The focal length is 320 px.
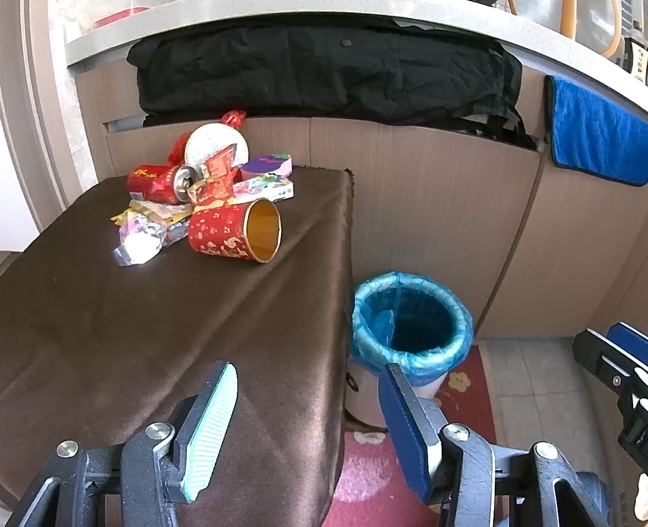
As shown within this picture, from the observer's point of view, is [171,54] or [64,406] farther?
[171,54]

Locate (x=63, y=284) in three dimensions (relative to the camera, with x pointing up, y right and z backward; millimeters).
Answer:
(-20, -312, -294)

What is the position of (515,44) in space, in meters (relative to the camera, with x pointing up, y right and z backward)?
(0.352, 0.310, -0.358)

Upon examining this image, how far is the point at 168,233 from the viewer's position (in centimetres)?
36.6

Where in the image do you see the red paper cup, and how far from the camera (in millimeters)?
[233,238], 291 millimeters

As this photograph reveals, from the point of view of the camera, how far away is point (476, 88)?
418mm

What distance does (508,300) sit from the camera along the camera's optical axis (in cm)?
68.3

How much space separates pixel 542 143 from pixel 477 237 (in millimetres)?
236

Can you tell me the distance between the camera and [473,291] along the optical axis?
68.9 centimetres

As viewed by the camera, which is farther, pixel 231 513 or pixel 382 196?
pixel 382 196

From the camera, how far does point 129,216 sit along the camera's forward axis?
36.3 centimetres

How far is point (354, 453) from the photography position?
612 millimetres

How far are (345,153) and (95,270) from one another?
42.5 cm

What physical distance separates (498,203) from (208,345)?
55.6cm

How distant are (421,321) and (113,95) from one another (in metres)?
0.786

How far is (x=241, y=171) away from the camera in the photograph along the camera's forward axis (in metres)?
0.473

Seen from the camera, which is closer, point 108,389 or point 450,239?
point 108,389

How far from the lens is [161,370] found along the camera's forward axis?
222 mm

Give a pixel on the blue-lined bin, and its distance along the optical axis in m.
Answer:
(410, 323), 0.678 m
